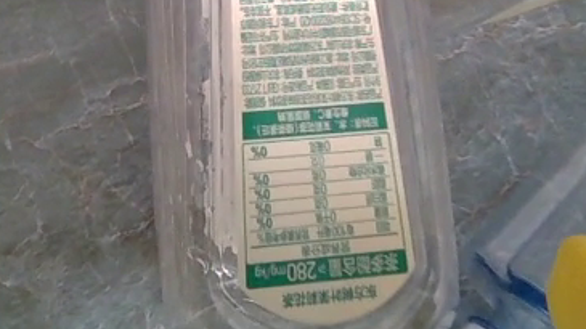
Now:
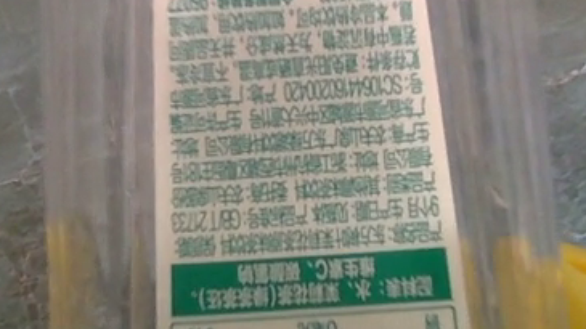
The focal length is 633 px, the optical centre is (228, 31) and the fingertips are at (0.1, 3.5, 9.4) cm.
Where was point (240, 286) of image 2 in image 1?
[279, 123]
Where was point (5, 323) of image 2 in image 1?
[68, 228]
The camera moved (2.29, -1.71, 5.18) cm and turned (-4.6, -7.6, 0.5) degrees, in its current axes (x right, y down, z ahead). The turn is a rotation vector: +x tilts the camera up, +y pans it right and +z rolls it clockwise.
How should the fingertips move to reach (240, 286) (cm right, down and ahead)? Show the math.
In image 1: (279, 123)
Lens distortion: small
With the camera's turn undone = (279, 123) rotated by (4.6, 7.6, -0.5) degrees = (365, 72)
Shift in y = 72 - 286 = -214 px
Pixels from centre = 72 - 31 = 41 px
Depth = (focal length * move down - pixels from centre * move ahead) / shift = (633 * (-1.71) - 41 * 5.18) / (-214) = (-1082.43 - 212.38) / (-214) = -1294.81 / (-214) = 6.1 cm
Right of the camera = (x - centre x) * depth / focal length = (240 - 228) * 6.1 / 633 = 0.1 cm
Down from the camera = (y - centre y) * depth / focal length = (286 - 31) * 6.1 / 633 = 2.5 cm
Offset = (right, down, depth) - fingertips = (0.1, 2.5, 6.1) - (0.1, 3.5, 9.4) = (0.0, -1.0, -3.3) cm
Between the fingers? no
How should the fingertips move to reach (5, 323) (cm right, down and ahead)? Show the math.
In image 1: (68, 228)
Lens distortion: small
With the camera's turn undone = (68, 228) rotated by (4.6, 7.6, -0.5) degrees = (159, 170)
Shift in x = 159 - 5 = 154 px
Pixels from centre = 159 - 228 = -69 px
Depth = (focal length * move right - pixels from centre * move ahead) / shift = (633 * 2.29 - (-69) * 5.18) / 154 = (1449.57 - (-357.42)) / 154 = 1806.99 / 154 = 11.7 cm
Right of the camera = (x - centre x) * depth / focal length = (5 - 228) * 11.7 / 633 = -4.1 cm
Down from the camera = (y - centre y) * depth / focal length = (323 - 31) * 11.7 / 633 = 5.4 cm
Offset = (right, down, depth) - fingertips = (-4.1, 5.4, 11.7) - (0.1, 3.5, 9.4) = (-4.2, 1.9, 2.3) cm
Between the fingers? no
